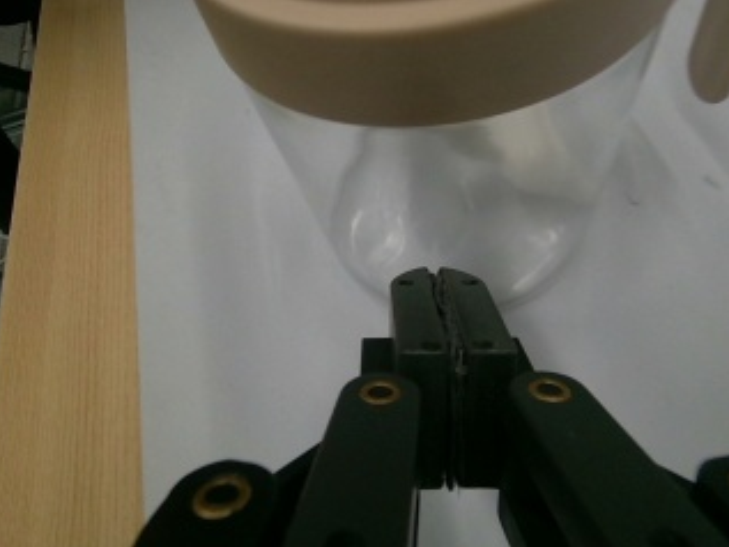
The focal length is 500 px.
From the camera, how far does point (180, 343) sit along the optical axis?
0.151 metres

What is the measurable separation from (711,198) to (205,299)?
0.497 feet

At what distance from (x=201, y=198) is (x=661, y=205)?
0.476 feet

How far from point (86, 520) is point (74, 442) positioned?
0.024 meters

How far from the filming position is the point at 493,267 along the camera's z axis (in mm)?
141

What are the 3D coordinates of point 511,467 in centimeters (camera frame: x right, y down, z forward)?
(2.1, 2.8, 7.1)

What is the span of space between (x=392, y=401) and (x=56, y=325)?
0.157 metres

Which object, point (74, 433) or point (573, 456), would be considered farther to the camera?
point (74, 433)

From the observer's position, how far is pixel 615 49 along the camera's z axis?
0.214 ft

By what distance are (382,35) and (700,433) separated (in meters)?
0.114

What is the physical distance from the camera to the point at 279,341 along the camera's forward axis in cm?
14.5

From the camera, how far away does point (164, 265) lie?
0.165m

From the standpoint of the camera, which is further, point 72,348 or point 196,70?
point 196,70

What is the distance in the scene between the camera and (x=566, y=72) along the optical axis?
0.064m

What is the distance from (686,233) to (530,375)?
9.3 centimetres

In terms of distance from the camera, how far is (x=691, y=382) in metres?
0.117

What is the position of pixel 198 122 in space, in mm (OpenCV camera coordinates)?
(-62, -57, 191)

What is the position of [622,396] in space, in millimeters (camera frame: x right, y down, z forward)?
(63, 30, 120)

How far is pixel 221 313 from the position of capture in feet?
0.502

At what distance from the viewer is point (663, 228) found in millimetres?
136

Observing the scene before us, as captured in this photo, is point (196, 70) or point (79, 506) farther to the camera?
point (196, 70)

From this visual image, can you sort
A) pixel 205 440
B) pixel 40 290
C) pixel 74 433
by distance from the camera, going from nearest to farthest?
pixel 205 440
pixel 74 433
pixel 40 290

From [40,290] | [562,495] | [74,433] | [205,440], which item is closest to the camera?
[562,495]
